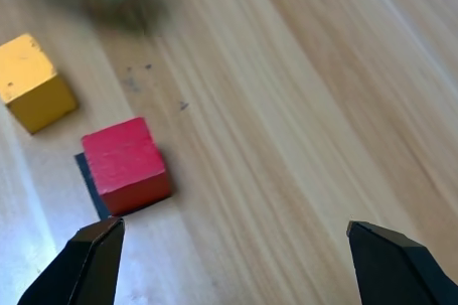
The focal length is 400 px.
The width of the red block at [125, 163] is 0.041 m.
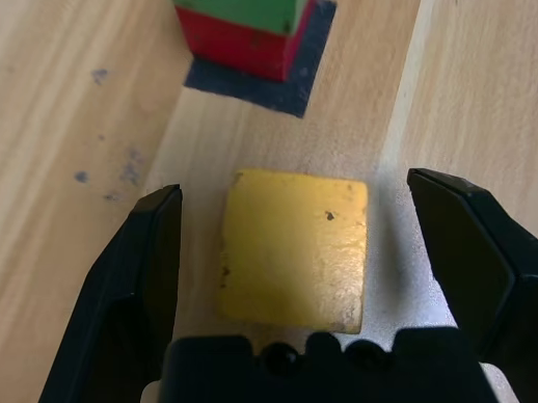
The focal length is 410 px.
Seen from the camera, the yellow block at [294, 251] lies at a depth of 0.105 m.
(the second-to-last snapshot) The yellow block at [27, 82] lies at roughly 0.244 m from the camera.
